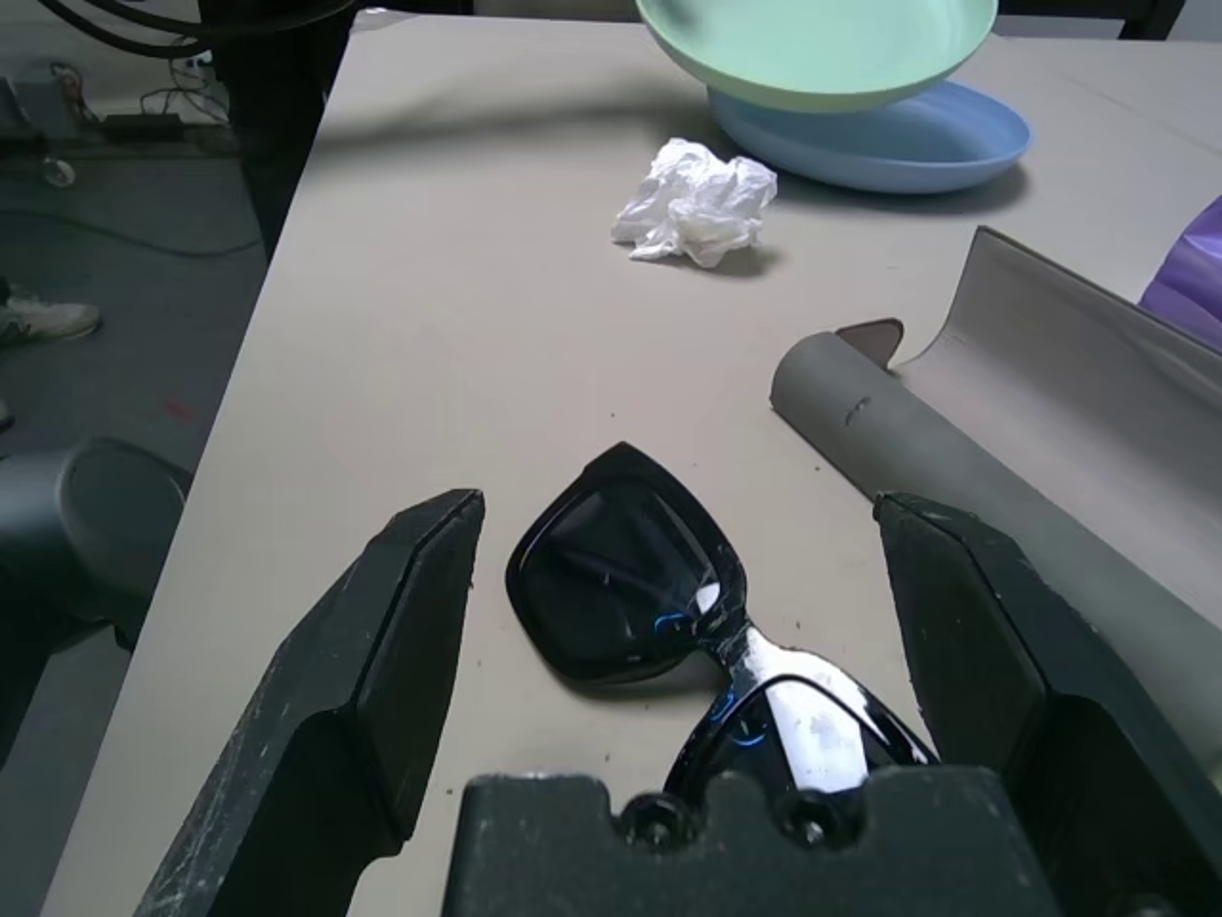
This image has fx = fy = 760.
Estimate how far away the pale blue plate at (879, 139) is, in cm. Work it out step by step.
True size ~ 16.1 cm
Edge pixels: (739, 144), (1031, 135)
Size in the image = sqrt((1031 - 739)**2 + (144 - 135)**2) = 292 px
Depth = focal length * true size / size in the image = 760 * 16.1 / 292 = 41.9 cm
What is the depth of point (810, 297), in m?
0.312
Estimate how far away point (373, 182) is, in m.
0.359
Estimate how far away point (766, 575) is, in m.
0.199
